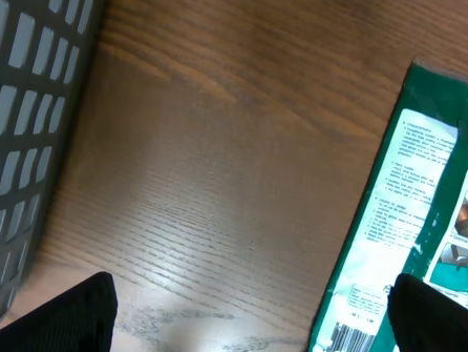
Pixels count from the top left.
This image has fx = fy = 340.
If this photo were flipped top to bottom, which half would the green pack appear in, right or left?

right

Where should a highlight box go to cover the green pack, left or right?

right

